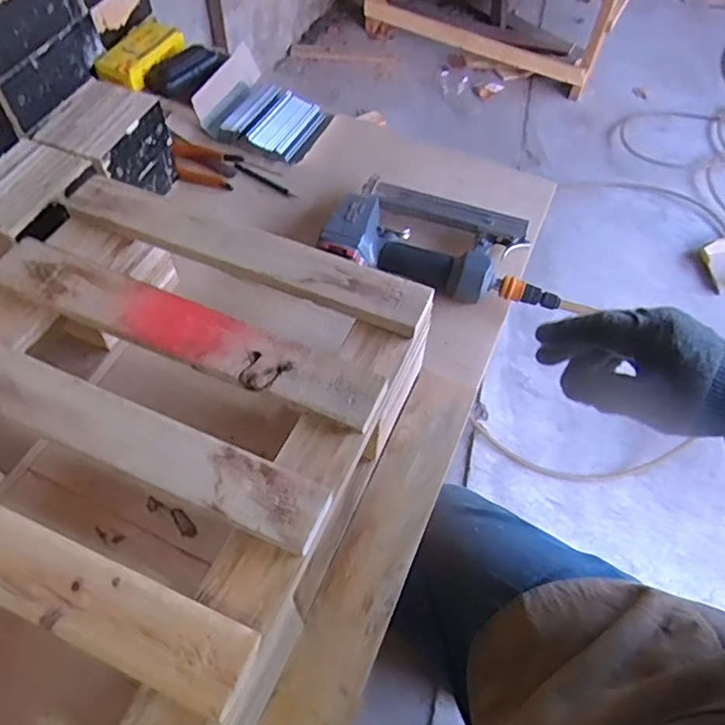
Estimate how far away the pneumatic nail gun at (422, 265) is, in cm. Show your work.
Edge pixels: (317, 237), (565, 303)
Real size ≈ 30.1 cm
Size in the image = √((565 - 317)² + (303 - 237)²) = 257 px
Focal length ≈ 590 px
Depth = focal length · real size / size in the image = 590 · 30.1 / 257 = 69.1 cm
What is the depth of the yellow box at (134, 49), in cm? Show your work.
Edge pixels: (113, 83), (172, 25)
Real size ≈ 11.2 cm
Size in the image = √((172 - 113)² + (83 - 25)²) = 83 px
Depth = focal length · real size / size in the image = 590 · 11.2 / 83 = 79.6 cm
